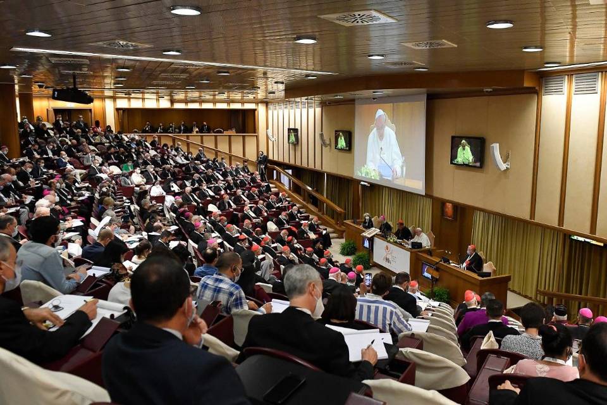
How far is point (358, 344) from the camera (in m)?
2.75
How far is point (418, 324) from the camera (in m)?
4.52
